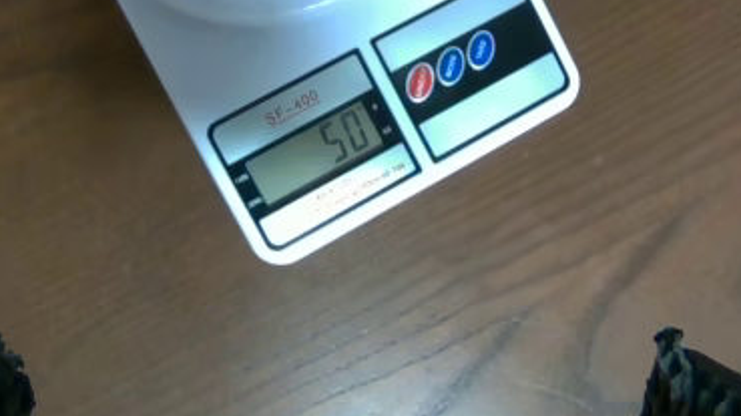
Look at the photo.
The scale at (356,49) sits 18 centimeters from the gripper's fingertips.
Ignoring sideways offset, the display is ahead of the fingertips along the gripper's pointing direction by 16 centimeters.
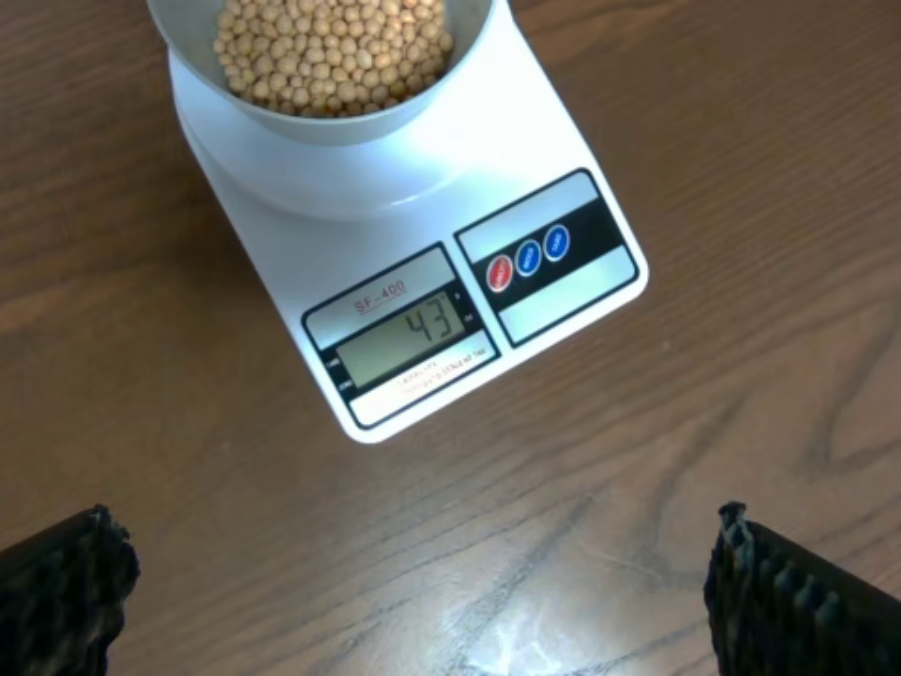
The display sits 17 centimeters from the gripper's fingertips.
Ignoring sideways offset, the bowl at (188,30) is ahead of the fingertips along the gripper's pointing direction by 17 centimeters.
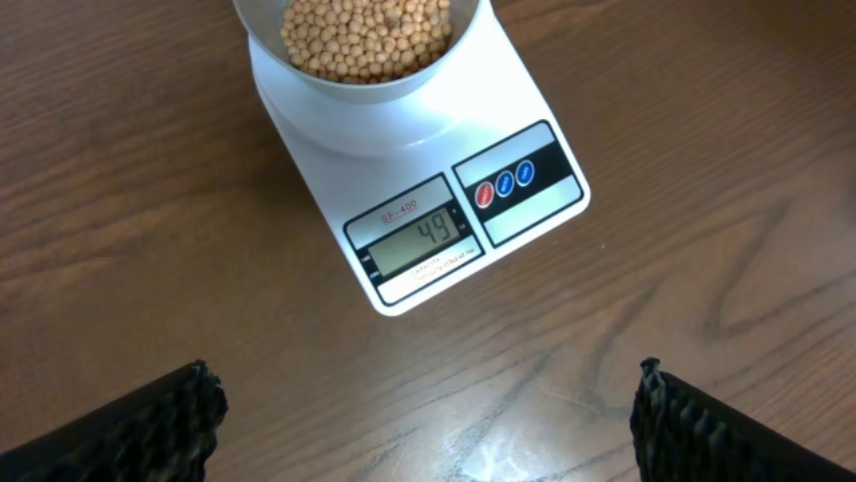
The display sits 17 centimeters from the gripper's fingertips.
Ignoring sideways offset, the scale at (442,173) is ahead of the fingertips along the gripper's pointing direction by 18 centimeters.
